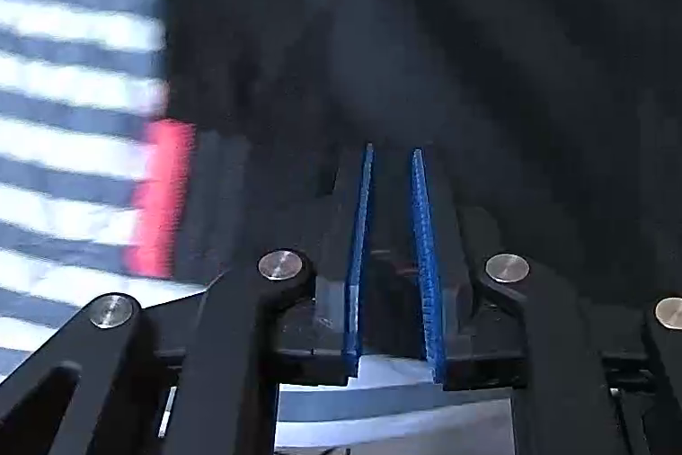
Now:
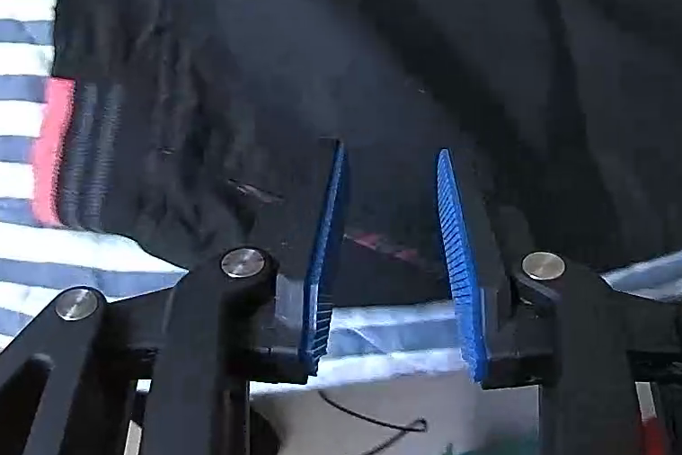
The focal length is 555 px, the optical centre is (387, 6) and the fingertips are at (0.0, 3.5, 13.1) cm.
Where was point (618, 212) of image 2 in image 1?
[660, 279]
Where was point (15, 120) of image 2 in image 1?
[105, 157]
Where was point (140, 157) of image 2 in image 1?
[264, 217]
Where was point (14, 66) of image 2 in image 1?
[104, 96]
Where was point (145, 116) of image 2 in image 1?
[269, 172]
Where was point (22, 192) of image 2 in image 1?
[110, 238]
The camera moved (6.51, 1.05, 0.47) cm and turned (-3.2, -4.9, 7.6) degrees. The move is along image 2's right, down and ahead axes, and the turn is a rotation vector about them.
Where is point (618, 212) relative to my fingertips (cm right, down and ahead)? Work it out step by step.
Same point in image 1: (660, 279)
Lens distortion: too large to triangulate
Estimated depth ~ 19.0 cm
Right of the camera ~ 8.9 cm
Down from the camera ~ 7.9 cm
Offset = (right, down, depth) - fingertips = (8.9, 7.9, 19.0) - (0.0, 3.5, 13.1) = (8.9, 4.4, 5.9) cm
Would closing now pinch that exact spot? no
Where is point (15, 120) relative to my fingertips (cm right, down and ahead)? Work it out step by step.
Same point in image 1: (105, 157)
Lens distortion: too large to triangulate
Estimated depth ~ 16.2 cm
Right of the camera ~ -13.2 cm
Down from the camera ~ 4.0 cm
Offset = (right, down, depth) - fingertips = (-13.2, 4.0, 16.2) - (0.0, 3.5, 13.1) = (-13.2, 0.5, 3.1) cm
Would closing now pinch that exact spot? no
